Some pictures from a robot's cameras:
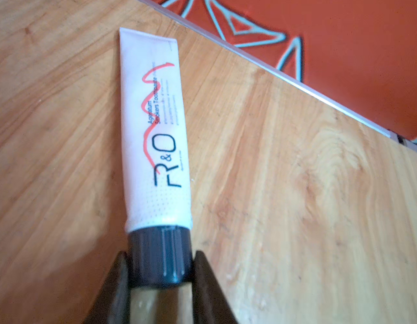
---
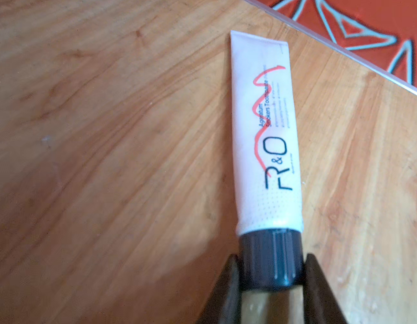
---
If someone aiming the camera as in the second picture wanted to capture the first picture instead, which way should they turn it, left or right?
right
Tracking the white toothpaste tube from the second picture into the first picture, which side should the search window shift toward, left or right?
left
